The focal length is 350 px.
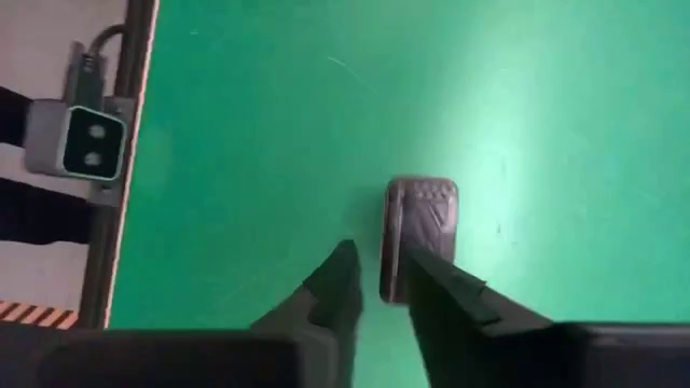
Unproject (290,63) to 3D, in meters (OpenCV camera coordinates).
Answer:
(-0.041, -0.093, 0.243)

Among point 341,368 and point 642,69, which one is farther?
point 642,69

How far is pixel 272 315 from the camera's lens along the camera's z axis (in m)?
0.06

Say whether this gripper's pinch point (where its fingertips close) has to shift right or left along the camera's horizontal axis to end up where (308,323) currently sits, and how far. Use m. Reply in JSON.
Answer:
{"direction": "left", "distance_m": 0.017}

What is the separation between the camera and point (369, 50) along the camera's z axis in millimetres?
239

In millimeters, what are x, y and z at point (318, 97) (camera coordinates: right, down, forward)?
(-21, -68, 240)

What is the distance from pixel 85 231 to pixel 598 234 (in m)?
0.35

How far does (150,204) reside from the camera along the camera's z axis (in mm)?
246

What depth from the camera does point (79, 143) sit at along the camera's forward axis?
21.5 cm

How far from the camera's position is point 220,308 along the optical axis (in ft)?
0.78

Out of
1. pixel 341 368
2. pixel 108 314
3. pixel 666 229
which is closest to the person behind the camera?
pixel 341 368

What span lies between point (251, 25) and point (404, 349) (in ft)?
0.81

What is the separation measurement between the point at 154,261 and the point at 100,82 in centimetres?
13.0

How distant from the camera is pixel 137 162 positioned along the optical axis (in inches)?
9.76

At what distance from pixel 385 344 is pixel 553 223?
13.5cm

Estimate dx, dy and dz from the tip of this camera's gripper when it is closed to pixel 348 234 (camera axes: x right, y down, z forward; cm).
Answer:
(-1.1, 0.7, 12.5)

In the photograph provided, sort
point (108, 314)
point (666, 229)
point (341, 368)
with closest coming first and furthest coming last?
1. point (341, 368)
2. point (666, 229)
3. point (108, 314)

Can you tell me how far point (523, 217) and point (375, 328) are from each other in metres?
0.12

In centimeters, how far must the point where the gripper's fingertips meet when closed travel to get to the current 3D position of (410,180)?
4.6

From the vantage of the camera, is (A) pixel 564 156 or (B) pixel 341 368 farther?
(A) pixel 564 156

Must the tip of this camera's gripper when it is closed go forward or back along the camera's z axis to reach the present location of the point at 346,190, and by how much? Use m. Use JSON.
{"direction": "forward", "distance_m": 0.127}

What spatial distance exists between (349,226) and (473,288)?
0.16m

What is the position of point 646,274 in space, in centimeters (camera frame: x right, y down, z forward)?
(18.8, 4.9, 21.9)

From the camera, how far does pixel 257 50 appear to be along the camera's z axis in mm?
245

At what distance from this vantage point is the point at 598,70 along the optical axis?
22.7 cm

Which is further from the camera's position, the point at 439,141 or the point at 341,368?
the point at 439,141

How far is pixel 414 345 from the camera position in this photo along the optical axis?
22.9 centimetres
